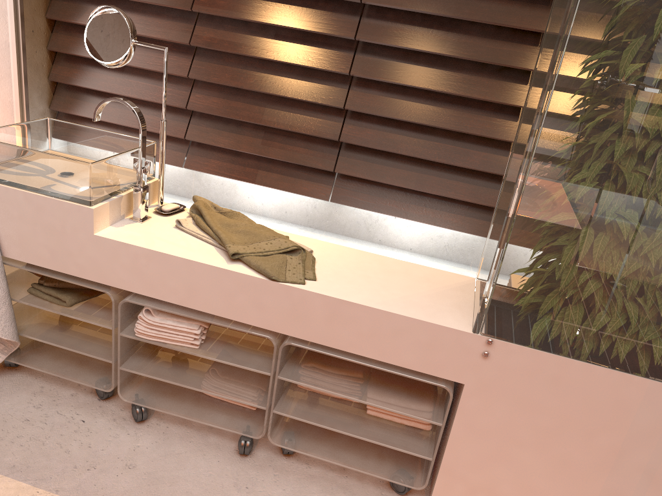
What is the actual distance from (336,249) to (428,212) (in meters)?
1.73

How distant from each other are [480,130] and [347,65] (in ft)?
2.69

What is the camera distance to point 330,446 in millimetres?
1746

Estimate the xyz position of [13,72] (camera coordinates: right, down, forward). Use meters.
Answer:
(-1.92, -1.06, 3.46)

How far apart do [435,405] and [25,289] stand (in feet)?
4.39

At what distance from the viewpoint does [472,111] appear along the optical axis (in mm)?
3166

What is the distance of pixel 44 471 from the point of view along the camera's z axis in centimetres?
159

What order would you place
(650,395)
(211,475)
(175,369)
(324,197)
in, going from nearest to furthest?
(650,395) → (211,475) → (175,369) → (324,197)

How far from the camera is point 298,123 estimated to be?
3406 millimetres

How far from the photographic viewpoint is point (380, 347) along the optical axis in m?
1.51

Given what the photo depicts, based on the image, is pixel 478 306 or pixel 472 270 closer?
pixel 478 306

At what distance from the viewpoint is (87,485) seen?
1572mm

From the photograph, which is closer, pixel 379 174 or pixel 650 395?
pixel 650 395

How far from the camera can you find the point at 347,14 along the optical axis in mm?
3160

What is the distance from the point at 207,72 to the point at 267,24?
483 millimetres

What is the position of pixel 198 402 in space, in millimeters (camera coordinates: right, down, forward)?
(-426, 496, 1836)

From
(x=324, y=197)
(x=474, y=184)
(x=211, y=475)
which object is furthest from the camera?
(x=324, y=197)

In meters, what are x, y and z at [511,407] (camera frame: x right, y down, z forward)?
(0.46, 0.41, 1.47)

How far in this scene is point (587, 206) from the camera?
1.25 m

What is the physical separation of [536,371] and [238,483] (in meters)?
0.89

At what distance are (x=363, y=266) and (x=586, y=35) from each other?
0.84 meters

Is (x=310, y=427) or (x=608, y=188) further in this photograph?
(x=310, y=427)

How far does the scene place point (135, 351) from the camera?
1.83 metres
